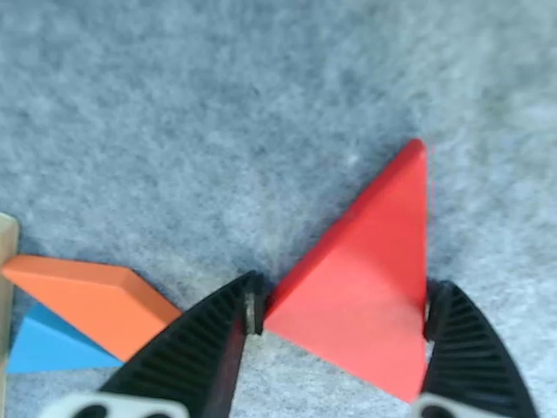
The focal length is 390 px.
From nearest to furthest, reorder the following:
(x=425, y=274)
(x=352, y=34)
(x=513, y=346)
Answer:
1. (x=352, y=34)
2. (x=425, y=274)
3. (x=513, y=346)

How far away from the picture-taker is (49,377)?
0.150 metres

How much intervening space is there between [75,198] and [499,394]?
0.111 metres

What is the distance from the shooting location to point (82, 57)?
0.088 m

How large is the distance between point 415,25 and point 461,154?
3.2cm

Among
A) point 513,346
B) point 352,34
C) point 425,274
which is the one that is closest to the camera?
point 352,34

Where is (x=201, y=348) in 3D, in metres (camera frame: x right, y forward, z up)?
(-0.020, 0.089, -0.031)

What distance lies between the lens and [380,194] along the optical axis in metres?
0.092

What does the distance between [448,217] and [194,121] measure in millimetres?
69

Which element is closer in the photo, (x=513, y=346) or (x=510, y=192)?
(x=510, y=192)

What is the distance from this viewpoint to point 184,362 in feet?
0.276

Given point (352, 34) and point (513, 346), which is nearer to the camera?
point (352, 34)

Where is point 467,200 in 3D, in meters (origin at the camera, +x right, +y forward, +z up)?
(0.046, 0.100, 0.002)

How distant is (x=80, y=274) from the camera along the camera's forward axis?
0.368 feet

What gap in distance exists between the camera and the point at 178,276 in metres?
0.119

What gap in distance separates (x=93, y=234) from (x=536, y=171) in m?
0.119

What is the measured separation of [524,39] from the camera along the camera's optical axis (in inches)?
3.20

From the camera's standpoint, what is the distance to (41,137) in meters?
0.099

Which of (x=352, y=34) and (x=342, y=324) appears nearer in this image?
(x=352, y=34)

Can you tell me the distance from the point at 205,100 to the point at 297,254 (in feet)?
0.159

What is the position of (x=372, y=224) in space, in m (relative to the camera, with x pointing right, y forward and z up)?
(0.020, 0.096, -0.004)

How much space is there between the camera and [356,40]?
83 millimetres

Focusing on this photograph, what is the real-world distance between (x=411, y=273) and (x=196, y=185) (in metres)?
0.061
